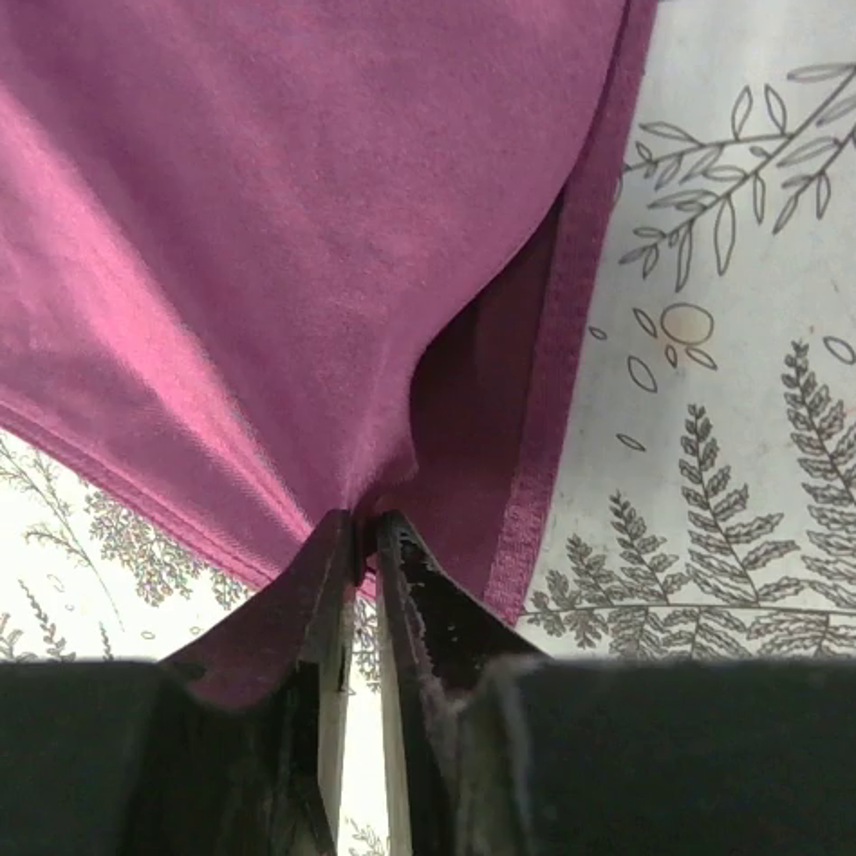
- Is the cloth at x=150, y=210 to the gripper's left or to its right?
- Easy: left.
- Is the gripper going to be short of the cloth at x=150, y=210 even after moving 13 cm in the direction it points? (yes/no)
- No
